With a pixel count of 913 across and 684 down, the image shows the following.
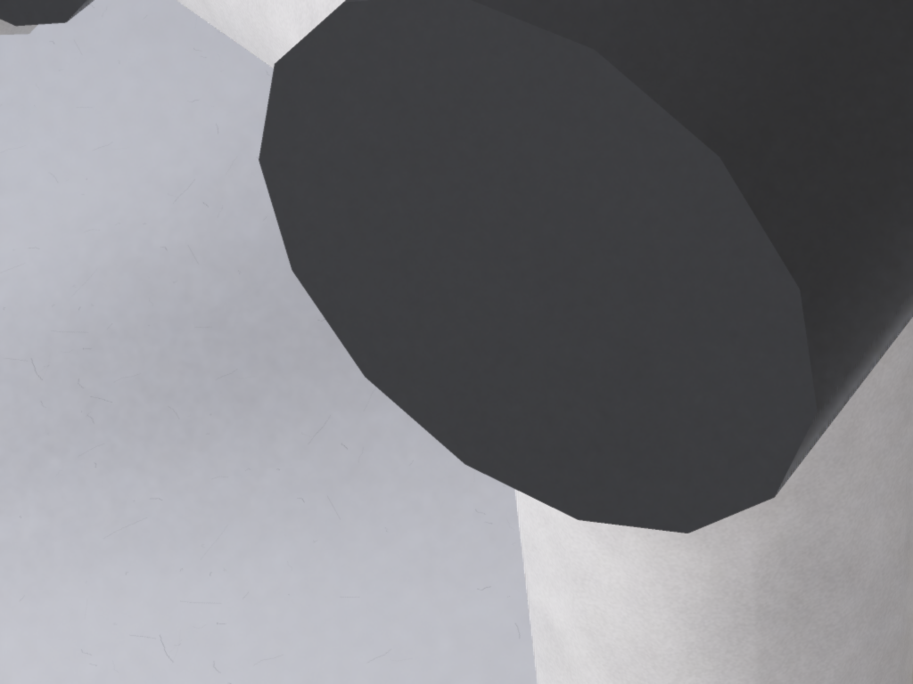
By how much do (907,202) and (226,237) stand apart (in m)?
0.714

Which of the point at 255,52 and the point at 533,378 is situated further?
the point at 255,52

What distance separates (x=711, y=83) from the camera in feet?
1.129

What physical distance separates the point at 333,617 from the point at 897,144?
1.882ft

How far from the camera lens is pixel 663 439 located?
1.261 ft

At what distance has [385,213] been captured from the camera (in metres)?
0.390

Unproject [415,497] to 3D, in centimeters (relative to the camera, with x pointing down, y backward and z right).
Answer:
(6.1, -95.2, -1.6)

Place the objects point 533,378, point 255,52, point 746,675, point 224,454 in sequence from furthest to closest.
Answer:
point 224,454 > point 255,52 > point 746,675 > point 533,378

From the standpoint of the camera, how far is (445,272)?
390 millimetres

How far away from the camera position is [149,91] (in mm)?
1134

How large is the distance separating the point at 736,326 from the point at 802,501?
0.257ft

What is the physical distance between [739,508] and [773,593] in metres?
0.061

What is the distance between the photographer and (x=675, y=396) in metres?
0.376

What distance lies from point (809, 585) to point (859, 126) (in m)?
0.114

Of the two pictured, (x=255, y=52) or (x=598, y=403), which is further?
(x=255, y=52)

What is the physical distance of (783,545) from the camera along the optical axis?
1.421 ft

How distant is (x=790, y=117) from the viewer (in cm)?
34.9

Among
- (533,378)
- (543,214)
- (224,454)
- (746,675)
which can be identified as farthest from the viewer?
(224,454)

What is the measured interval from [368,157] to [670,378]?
59 millimetres

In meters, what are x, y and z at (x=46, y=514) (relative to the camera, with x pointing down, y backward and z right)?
(0.067, -0.950, -0.160)

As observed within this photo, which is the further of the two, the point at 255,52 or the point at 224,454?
the point at 224,454

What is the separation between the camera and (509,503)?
949 millimetres

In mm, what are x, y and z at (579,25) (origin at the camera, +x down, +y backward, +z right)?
(-45, -343, 17)
